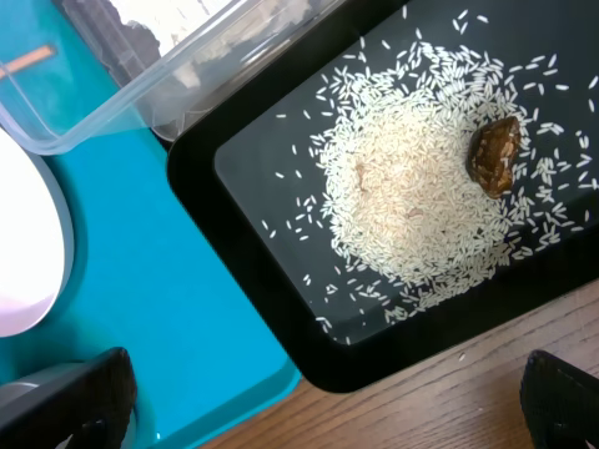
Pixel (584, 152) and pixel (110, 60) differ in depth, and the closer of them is pixel (584, 152).
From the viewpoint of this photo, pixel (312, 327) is 28 cm away.
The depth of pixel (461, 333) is 24 cm.
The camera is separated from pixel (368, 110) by 24 cm.
